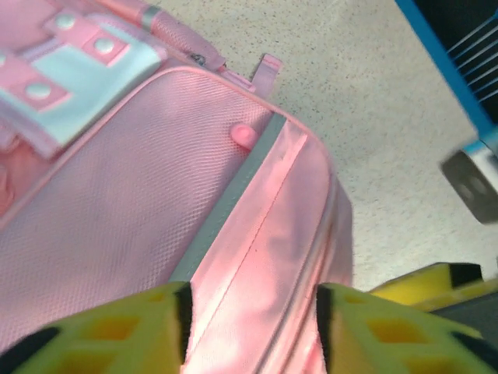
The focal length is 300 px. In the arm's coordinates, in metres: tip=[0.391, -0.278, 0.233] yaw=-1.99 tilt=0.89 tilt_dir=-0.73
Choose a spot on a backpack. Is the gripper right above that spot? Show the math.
Backpack: at (117, 218)
Where the gripper would land: (199, 298)
Gap right in the image: about -0.049 m
Gap up in the image: about 0.042 m
Image right, in the arm's axes = (cos(yaw), sin(yaw)) = (cos(-1.99), sin(-1.99)) = (-0.407, -0.913)
Image up, in the arm's axes = (-sin(yaw), cos(yaw)) = (0.913, -0.407)
Move = gap right * image right + gap up * image up = -0.049 * (-0.407, -0.913) + 0.042 * (0.913, -0.407) = (0.058, 0.028) m
Target = tip + move = (0.391, -0.278) + (0.058, 0.028) = (0.449, -0.250) m
Length of the move = sqrt(0.058^2 + 0.028^2) = 0.064 m
Lined up (within 0.02 m)? 0.064 >= 0.02, so no
